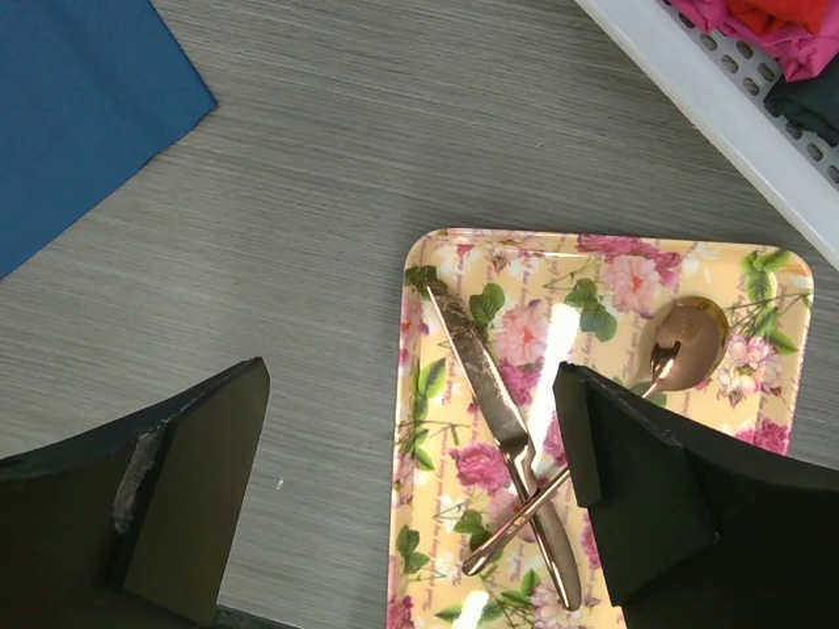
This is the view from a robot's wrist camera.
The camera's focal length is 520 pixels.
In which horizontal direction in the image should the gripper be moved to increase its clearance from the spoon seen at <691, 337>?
left

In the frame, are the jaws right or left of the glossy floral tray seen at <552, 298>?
left

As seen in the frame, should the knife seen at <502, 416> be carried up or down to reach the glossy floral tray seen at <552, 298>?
up

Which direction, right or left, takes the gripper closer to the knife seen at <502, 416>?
right

